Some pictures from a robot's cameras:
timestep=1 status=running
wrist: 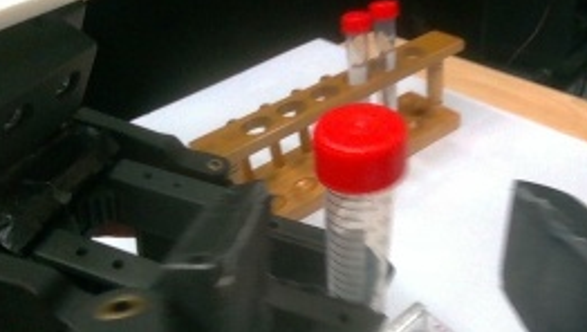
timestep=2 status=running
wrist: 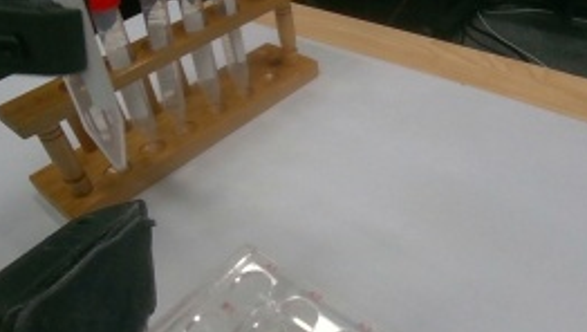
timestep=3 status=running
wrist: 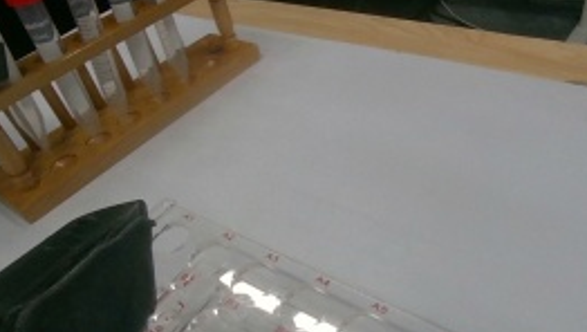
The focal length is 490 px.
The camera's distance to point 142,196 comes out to 13.7 inches.
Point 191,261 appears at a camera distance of 7.8 inches.
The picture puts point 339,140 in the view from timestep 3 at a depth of 13.9 inches.
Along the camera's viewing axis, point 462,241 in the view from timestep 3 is 10.3 inches out.
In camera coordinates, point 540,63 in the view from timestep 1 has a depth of 60.1 inches.
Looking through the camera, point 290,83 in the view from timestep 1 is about 22.6 inches away.
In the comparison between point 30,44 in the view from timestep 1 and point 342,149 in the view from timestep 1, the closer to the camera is point 342,149 in the view from timestep 1.
